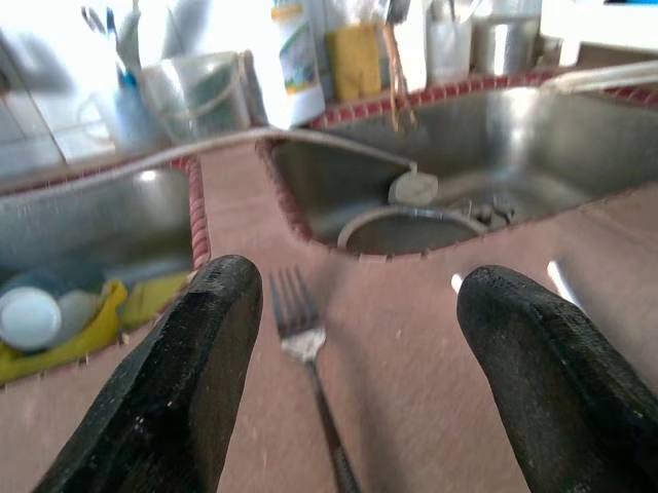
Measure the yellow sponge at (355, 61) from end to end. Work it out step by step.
True size ~ 8.9 cm
Edge pixels: (348, 27), (362, 95)
Apparent size = sqrt((362 - 348)**2 + (95 - 27)**2) = 69 px
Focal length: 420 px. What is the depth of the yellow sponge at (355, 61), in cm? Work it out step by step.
Distance from the camera = focal length * true size / apparent size = 420 * 8.9 / 69 = 54.2 cm
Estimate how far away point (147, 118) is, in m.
0.497
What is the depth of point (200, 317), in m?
0.073
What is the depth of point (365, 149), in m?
0.554
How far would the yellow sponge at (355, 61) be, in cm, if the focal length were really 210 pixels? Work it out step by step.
Distance from the camera = focal length * true size / apparent size = 210 * 8.9 / 69 = 27.1 cm
